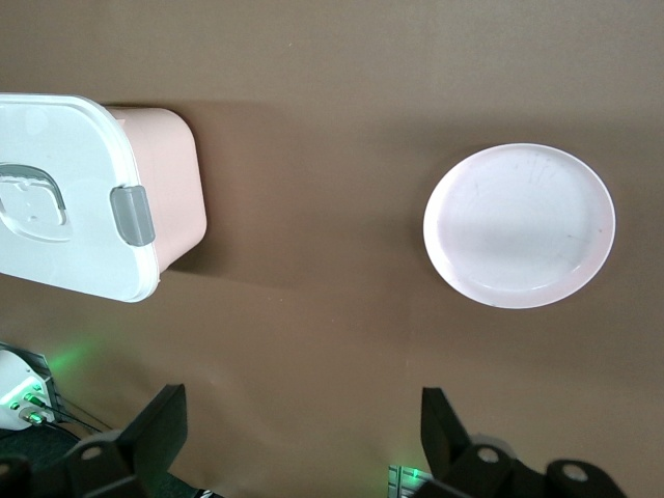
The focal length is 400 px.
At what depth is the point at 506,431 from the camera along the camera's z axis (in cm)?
54.4

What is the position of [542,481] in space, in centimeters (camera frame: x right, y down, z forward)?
(5.2, 5.8, 10.0)

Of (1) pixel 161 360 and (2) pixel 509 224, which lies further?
(1) pixel 161 360

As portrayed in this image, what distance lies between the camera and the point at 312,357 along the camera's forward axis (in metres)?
0.620

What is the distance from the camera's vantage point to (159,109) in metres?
0.517

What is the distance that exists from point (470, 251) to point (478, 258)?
0.041 ft

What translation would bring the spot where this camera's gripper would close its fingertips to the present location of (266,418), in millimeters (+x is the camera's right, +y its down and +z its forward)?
(-113, 243, 557)

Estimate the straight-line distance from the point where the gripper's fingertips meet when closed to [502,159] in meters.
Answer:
0.341

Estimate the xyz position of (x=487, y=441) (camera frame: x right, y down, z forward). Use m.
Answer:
(0.207, 0.260, 0.543)

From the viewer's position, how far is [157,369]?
784mm

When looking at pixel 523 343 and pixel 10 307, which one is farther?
pixel 10 307

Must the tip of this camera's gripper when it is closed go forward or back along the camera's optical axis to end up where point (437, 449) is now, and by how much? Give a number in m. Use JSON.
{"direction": "back", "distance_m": 0.036}

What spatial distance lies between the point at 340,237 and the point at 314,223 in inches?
1.52

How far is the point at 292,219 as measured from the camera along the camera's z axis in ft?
1.754

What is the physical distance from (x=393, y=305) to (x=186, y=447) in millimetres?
628

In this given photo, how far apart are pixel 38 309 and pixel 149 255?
605mm

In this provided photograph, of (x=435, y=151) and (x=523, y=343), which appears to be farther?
(x=523, y=343)

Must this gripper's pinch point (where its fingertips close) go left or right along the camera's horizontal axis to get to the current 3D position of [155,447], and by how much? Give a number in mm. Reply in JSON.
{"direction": "left", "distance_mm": 45}

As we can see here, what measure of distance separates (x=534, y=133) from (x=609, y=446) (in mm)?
403

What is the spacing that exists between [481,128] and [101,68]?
50.9 cm

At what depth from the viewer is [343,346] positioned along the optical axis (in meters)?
0.588

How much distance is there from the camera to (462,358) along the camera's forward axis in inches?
20.63

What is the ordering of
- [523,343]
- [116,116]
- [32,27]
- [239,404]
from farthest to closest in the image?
[239,404]
[32,27]
[523,343]
[116,116]

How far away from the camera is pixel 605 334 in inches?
17.52

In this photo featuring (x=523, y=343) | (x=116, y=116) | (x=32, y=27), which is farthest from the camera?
(x=32, y=27)

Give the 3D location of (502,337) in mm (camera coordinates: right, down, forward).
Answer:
(206, 107, 492)

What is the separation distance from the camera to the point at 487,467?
0.100 meters
